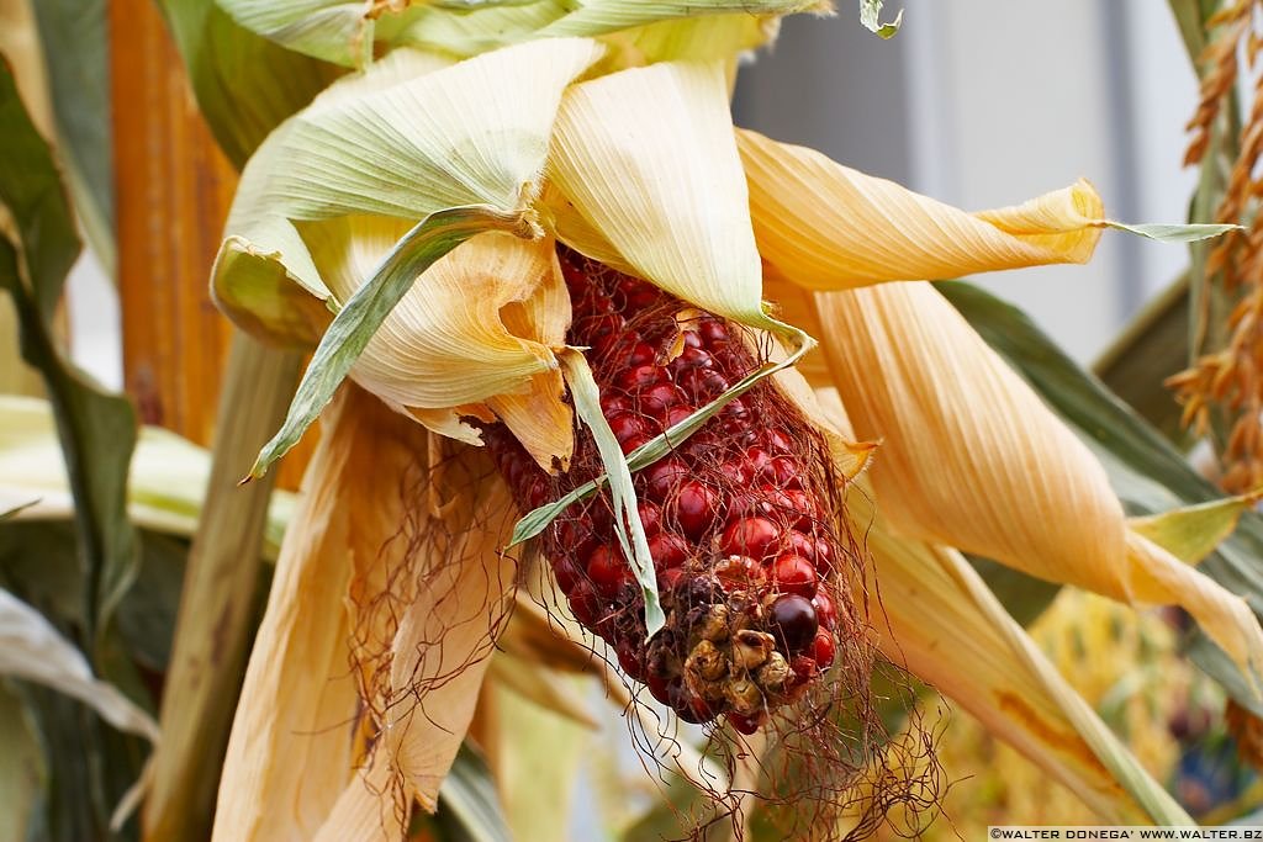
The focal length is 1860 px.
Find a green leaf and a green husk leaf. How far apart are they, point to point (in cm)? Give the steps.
Green leaf: at (661, 440), depth ≈ 27.9 cm
Green husk leaf: at (616, 482), depth ≈ 26.6 cm
Difference across the image ≈ 0.9 cm
Depth difference = 27.9 − 26.6 = 1.3 cm
Distance = √(difference across the image² + depth difference²) = √(0.9² + 1.3²) = 1.6 cm
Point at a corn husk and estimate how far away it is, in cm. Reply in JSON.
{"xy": [897, 223], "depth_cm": 30.7}
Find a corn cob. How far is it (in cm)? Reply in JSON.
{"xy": [691, 510], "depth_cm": 27.9}
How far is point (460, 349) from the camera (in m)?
0.288
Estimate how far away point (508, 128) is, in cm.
29.1
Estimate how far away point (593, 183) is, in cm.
29.8
